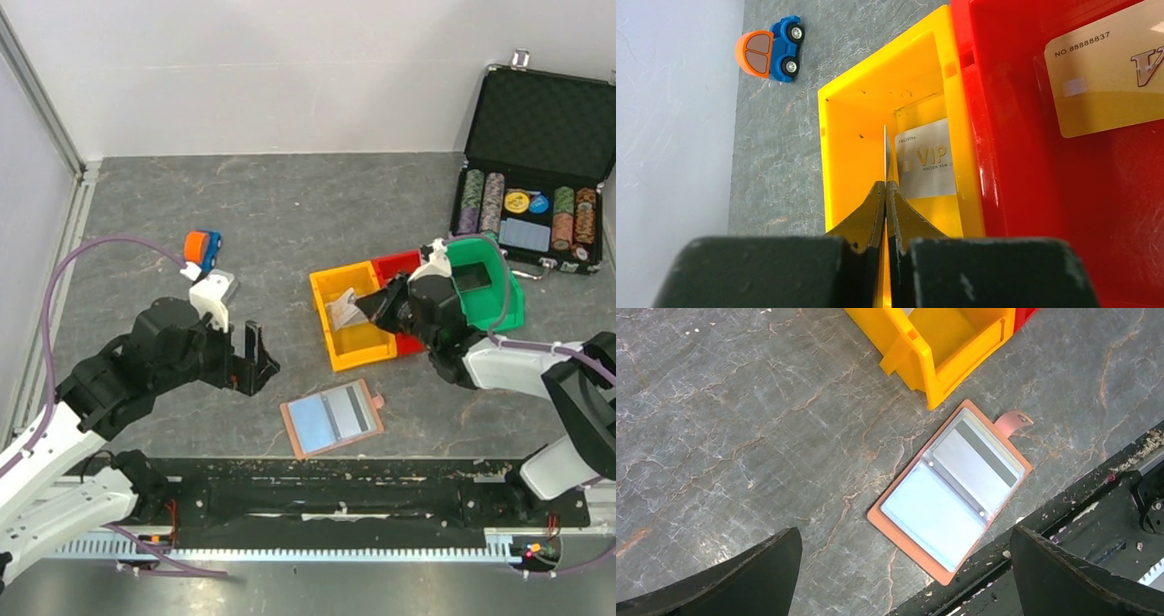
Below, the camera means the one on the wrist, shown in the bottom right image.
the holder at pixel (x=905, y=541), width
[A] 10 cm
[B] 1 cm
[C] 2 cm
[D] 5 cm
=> [A]
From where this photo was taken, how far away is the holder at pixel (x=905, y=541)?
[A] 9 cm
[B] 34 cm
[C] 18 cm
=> [B]
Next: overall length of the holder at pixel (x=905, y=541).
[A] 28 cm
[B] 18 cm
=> [B]
